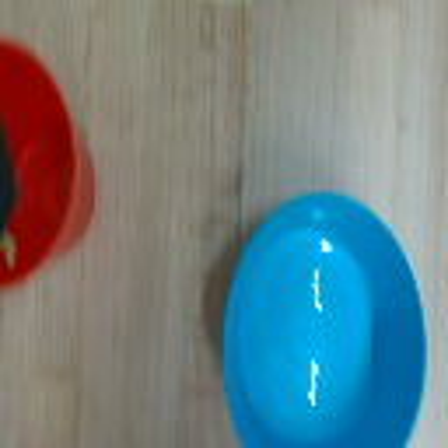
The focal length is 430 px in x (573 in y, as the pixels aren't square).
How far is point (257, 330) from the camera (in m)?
0.291
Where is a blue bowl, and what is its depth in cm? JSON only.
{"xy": [327, 334], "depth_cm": 29.3}
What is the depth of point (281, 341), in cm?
29.2
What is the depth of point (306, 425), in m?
0.289
